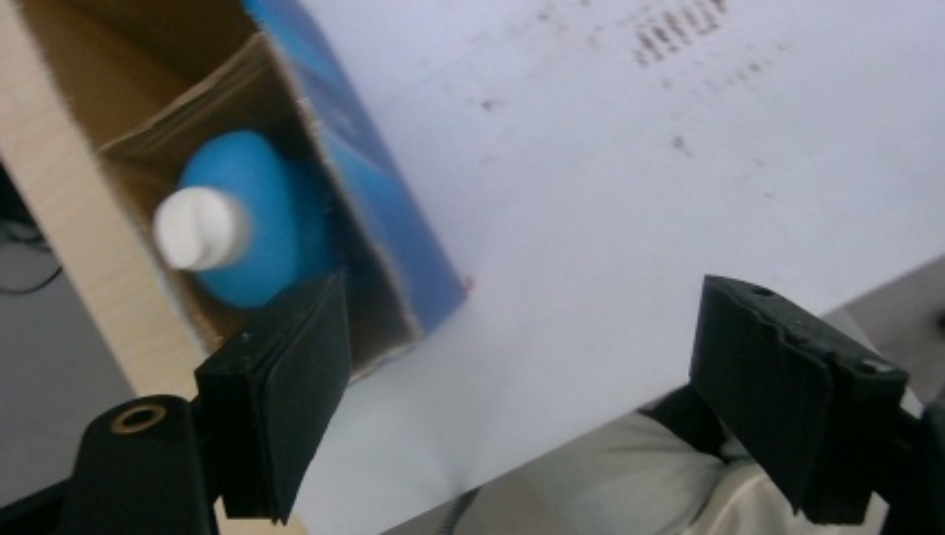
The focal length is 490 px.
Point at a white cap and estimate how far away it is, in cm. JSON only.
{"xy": [201, 226], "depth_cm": 18.2}
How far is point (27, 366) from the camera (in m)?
1.149
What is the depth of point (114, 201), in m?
0.416
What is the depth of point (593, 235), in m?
0.365
